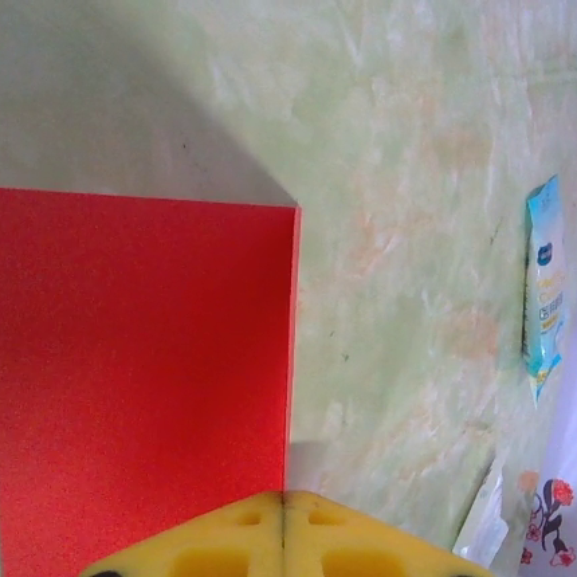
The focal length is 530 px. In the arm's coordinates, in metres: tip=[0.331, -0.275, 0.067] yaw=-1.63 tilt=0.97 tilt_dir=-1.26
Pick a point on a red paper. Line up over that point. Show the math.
Red paper: at (138, 314)
Spot straight below the gripper: (118, 421)
Error right in the image: about 0.007 m
Error up in the image: about 0.024 m
Image right, in the arm's axes = (cos(yaw), sin(yaw)) = (cos(-1.63), sin(-1.63)) = (-0.059, -0.998)
Image up, in the arm's axes = (-sin(yaw), cos(yaw)) = (0.998, -0.059)
Move = error right * image right + error up * image up = 0.007 * (-0.059, -0.998) + 0.024 * (0.998, -0.059) = (0.024, -0.008) m
New position = tip + move = (0.331, -0.275) + (0.024, -0.008) = (0.355, -0.283) m
Distance to move = sqrt(0.024^2 + (-0.008)^2) = 0.025 m
Lined up before moving (within 0.02 m)? 0.025 >= 0.02, so no
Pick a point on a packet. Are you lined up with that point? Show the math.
Packet: at (544, 218)
Spot straight below the gripper: (118, 421)
Error right in the image: about 0.378 m
Error up in the image: about 0.044 m
Image right, in the arm's axes = (cos(yaw), sin(yaw)) = (cos(-1.63), sin(-1.63)) = (-0.059, -0.998)
Image up, in the arm's axes = (-sin(yaw), cos(yaw)) = (0.998, -0.059)
Move = error right * image right + error up * image up = 0.378 * (-0.059, -0.998) + 0.044 * (0.998, -0.059) = (0.022, -0.380) m
New position = tip + move = (0.331, -0.275) + (0.022, -0.380) = (0.353, -0.655) m
Distance to move = sqrt(0.022^2 + (-0.380)^2) = 0.381 m
Lined up (within 0.02 m)? 0.381 >= 0.02, so no
